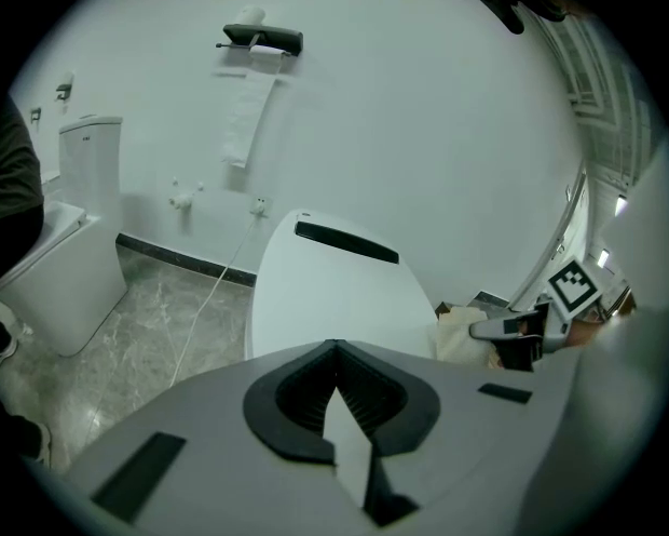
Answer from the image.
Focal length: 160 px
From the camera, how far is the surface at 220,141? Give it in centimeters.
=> About 43.7 cm.
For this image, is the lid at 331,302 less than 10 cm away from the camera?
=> No.
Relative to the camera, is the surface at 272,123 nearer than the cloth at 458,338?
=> No.
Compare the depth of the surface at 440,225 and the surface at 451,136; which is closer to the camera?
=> The surface at 451,136.
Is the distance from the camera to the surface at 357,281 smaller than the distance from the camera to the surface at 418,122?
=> Yes.
